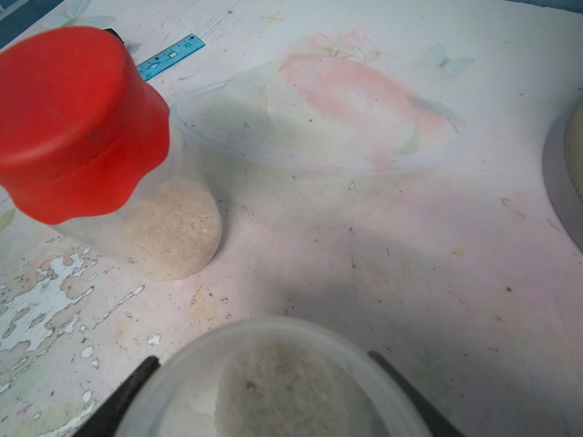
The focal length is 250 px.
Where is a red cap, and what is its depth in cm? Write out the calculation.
Location: (57, 122)
Opposite edges: (5, 188), (127, 52)
Size in the image = sqrt((127 - 5)^2 + (188 - 52)^2) = 183 px
Actual size: about 5.8 cm
Distance from the camera = focal length * actual size / size in the image = 250 * 5.8 / 183 = 7.9 cm
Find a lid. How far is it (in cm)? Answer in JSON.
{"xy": [198, 407], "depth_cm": 7.9}
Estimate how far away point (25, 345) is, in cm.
18.5
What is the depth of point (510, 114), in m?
0.223
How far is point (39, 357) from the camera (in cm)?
18.0
